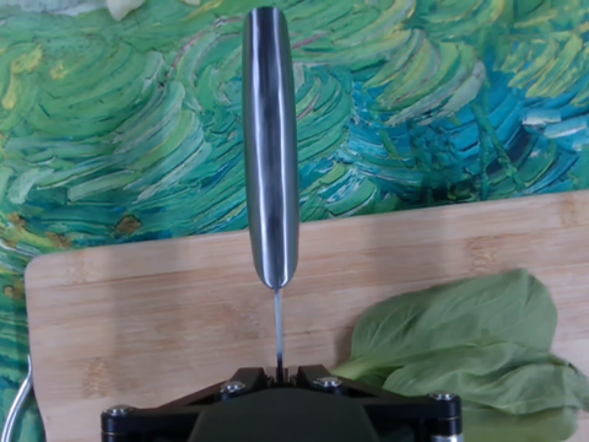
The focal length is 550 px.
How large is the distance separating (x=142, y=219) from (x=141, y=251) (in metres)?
0.025

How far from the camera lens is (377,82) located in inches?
12.34

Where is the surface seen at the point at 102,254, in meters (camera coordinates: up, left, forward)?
(-0.017, 0.099, 0.284)

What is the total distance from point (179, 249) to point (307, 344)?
3.21 inches

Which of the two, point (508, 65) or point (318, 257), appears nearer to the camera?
point (318, 257)

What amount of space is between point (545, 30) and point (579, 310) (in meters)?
0.156

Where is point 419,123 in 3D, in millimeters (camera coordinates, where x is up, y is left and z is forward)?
(54, -69, 311)

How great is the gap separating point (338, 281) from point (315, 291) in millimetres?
12

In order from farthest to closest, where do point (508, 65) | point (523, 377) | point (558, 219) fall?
point (508, 65) → point (558, 219) → point (523, 377)

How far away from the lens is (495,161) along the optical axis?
0.309 meters

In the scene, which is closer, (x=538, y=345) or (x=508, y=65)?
(x=538, y=345)

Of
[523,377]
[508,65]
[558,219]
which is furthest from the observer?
[508,65]

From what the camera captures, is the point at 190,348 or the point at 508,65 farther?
the point at 508,65

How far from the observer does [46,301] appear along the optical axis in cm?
28.1

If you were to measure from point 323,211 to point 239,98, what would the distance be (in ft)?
0.259

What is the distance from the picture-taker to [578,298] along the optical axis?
28.5 centimetres

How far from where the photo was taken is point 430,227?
0.947 ft

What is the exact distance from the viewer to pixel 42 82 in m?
0.311

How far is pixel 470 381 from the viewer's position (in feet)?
0.860

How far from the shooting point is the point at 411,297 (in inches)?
10.98

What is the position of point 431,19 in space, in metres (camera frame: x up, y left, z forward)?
(0.114, -0.077, 0.317)

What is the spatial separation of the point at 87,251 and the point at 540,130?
253 millimetres

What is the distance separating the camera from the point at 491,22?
317 mm
